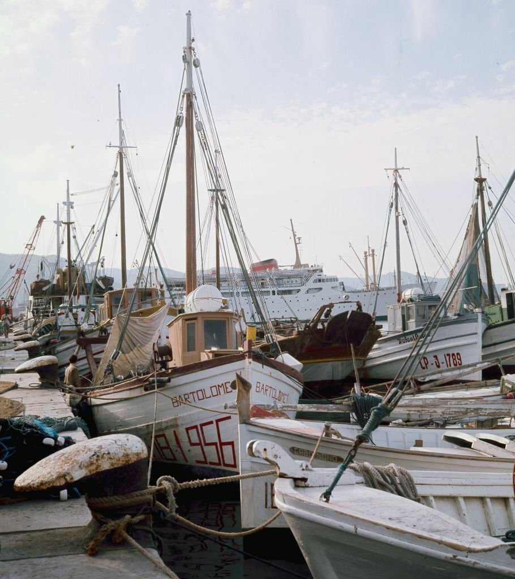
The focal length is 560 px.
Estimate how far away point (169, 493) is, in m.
4.258
